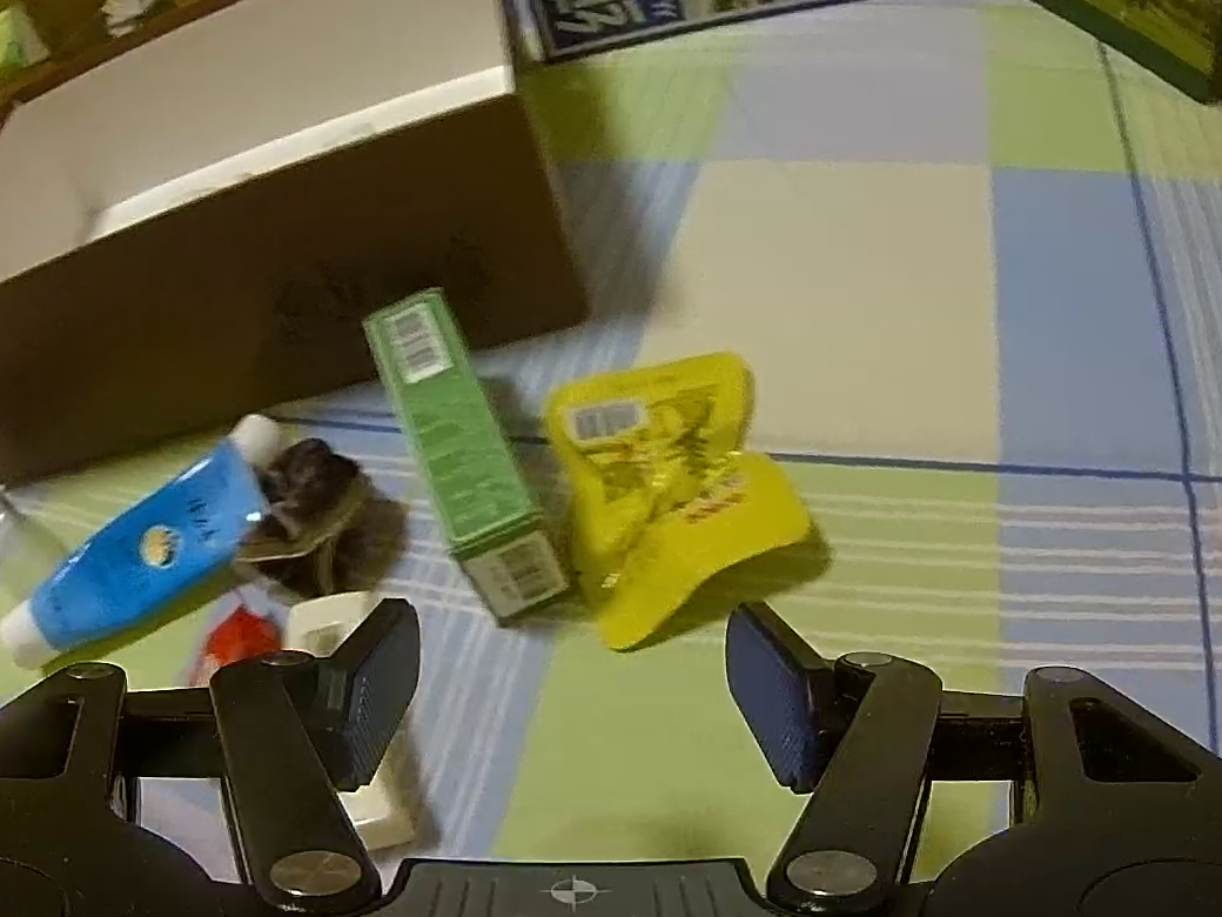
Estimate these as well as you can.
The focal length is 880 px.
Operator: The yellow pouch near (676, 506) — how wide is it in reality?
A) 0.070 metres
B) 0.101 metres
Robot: A
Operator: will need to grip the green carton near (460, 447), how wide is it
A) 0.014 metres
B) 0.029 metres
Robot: B
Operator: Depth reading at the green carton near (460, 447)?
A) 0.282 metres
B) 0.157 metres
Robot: A
